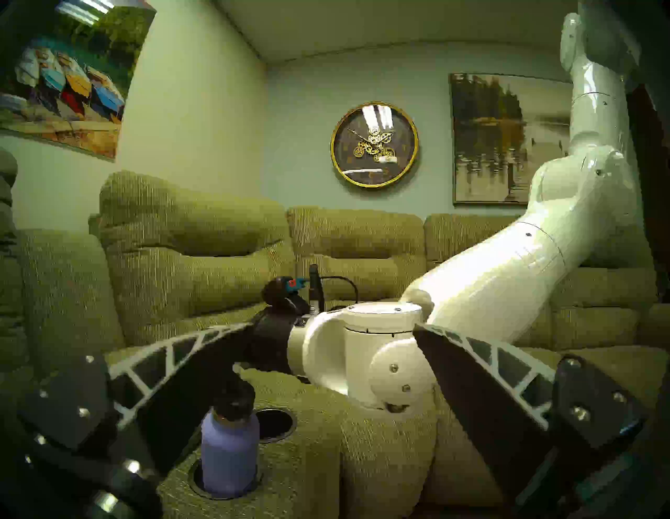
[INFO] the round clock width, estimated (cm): 59.2
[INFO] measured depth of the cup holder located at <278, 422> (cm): 45.6
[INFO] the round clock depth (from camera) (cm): 169.0
